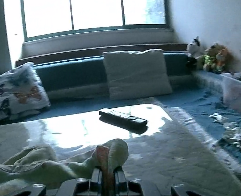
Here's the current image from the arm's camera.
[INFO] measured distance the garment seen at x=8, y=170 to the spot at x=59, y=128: 0.336m
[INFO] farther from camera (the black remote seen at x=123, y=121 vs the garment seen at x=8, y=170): the black remote
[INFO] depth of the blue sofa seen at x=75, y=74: 1.893m
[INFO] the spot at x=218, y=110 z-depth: 1.351m
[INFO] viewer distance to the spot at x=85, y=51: 2.277m
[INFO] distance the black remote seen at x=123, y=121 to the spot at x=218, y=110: 1.076m
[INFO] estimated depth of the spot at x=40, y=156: 0.249m
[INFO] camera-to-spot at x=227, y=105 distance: 1.394m
